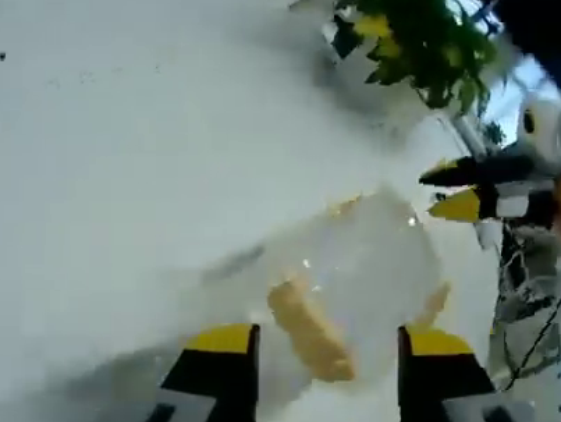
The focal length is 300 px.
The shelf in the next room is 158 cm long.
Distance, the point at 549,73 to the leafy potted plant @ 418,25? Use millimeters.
5127 mm.
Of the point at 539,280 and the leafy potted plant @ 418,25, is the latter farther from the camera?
No.
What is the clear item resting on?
The clear item is resting on a white surface.
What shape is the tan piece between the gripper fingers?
Roughly oblong, like a short stick
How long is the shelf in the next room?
The shelf in the next room is 158 cm long.
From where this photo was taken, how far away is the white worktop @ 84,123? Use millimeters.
188 mm.
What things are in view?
Green leafy plant, translucent item, tan pieces, black and yellow gripper fingers, white surface
